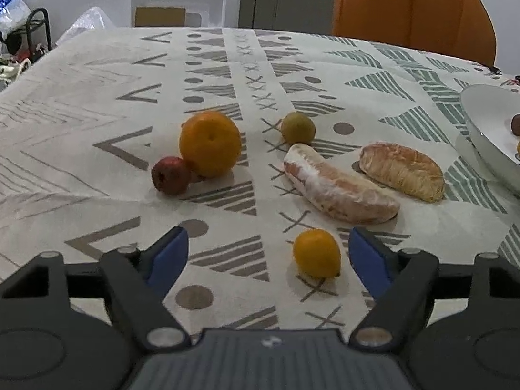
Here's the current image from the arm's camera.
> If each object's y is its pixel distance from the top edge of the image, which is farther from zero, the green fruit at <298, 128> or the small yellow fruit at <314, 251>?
the small yellow fruit
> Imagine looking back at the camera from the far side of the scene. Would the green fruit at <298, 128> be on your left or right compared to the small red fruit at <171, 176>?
left
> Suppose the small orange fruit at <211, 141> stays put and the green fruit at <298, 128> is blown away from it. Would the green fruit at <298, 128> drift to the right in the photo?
yes
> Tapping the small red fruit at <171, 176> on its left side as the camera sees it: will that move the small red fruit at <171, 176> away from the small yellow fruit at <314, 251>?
no
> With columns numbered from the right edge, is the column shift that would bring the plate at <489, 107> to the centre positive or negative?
positive
